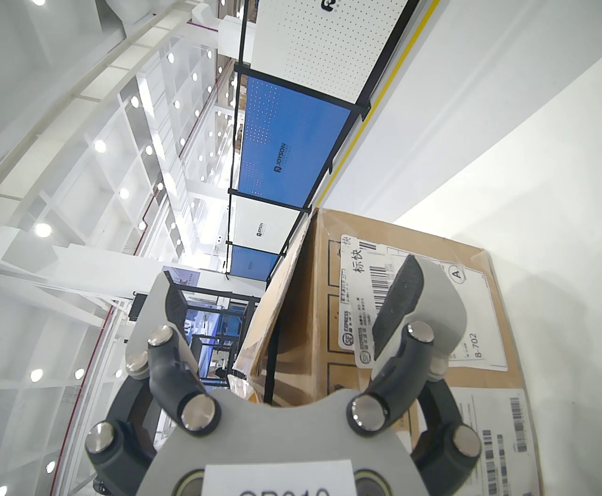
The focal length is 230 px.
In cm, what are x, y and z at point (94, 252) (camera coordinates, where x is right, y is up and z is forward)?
(-325.0, 9.2, 383.9)

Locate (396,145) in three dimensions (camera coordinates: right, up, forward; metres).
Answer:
(0.715, 0.724, 1.417)

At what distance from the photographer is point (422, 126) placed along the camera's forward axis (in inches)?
46.85

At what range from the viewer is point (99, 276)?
12.354 feet

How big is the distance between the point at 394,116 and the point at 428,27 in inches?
21.46

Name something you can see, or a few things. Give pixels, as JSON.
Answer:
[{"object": "shipping label", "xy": [362, 262]}]

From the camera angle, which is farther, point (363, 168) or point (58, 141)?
point (58, 141)

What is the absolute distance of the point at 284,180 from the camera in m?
2.736

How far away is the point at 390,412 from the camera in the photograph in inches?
2.48

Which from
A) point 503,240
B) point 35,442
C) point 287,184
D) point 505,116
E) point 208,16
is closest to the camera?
point 503,240

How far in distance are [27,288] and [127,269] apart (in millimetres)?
1437

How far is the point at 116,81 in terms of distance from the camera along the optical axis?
376.5 centimetres

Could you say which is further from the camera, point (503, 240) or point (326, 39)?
point (326, 39)

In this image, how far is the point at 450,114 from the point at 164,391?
1.447 meters

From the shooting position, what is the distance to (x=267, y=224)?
11.194 feet

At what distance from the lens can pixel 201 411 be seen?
63 mm

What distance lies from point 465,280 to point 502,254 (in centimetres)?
3.6

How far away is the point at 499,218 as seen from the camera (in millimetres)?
177
